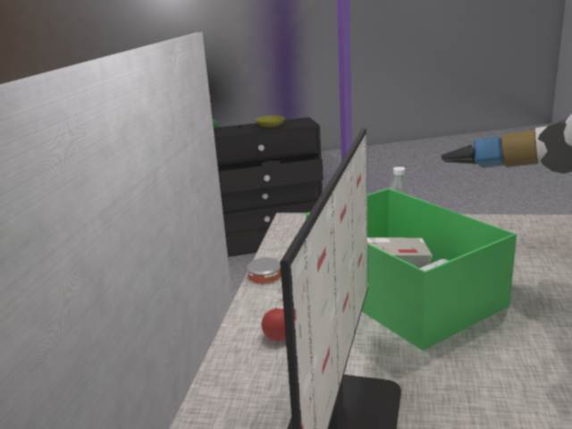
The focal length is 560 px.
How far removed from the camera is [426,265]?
1.26m

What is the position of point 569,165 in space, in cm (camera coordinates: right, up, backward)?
(58.5, 10.1, -116.4)

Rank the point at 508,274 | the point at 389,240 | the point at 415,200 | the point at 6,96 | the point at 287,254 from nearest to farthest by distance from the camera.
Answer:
the point at 287,254, the point at 6,96, the point at 508,274, the point at 389,240, the point at 415,200

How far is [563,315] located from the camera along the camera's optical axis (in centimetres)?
116.4

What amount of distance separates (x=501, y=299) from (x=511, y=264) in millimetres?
78

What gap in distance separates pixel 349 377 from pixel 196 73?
0.97 metres

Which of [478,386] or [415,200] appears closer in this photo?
[478,386]

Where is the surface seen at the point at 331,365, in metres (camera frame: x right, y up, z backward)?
(0.061, -0.206, -0.765)

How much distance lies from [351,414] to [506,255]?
47.6cm

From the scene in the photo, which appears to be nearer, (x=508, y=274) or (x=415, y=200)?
(x=508, y=274)

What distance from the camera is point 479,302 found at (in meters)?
1.14

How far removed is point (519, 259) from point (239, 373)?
777 mm

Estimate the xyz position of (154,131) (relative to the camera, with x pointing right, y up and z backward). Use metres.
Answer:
(-0.306, 0.192, -1.308)

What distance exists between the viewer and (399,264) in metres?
1.08

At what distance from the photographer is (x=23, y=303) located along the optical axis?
2.779 ft

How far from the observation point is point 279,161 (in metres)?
2.98

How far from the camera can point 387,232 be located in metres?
1.49

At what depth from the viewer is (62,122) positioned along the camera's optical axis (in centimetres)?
94.3

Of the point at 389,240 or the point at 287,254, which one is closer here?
the point at 287,254

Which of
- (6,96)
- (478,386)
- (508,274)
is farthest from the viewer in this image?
(508,274)

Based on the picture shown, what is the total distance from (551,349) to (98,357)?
0.85 m

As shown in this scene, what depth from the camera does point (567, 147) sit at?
1156 millimetres

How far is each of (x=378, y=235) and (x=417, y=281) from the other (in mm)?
432
